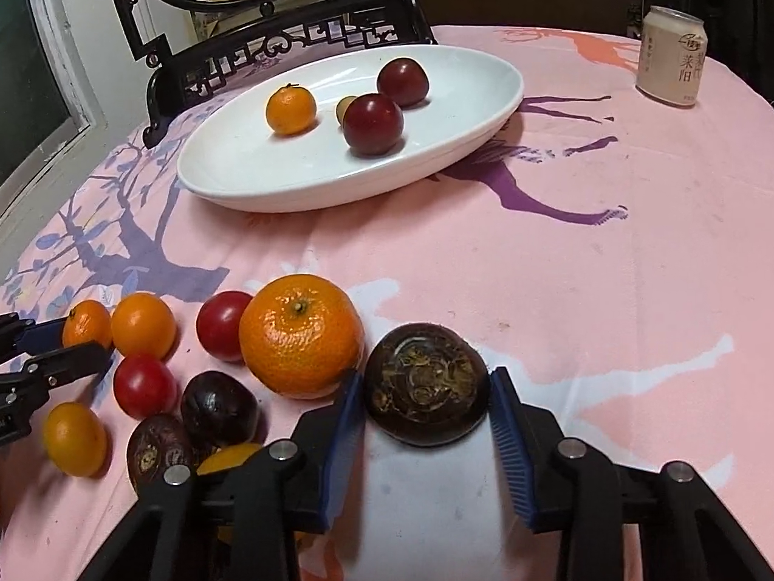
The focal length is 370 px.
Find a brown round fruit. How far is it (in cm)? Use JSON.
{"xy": [426, 382], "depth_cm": 10.9}
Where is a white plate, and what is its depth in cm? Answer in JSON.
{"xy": [233, 162], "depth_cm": 25.0}
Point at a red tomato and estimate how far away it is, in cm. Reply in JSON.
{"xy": [216, 324], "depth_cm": 13.2}
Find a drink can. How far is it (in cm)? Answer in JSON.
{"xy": [675, 42], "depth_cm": 21.7}
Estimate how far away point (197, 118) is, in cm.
36.4
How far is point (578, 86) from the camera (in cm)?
28.6
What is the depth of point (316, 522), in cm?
6.1
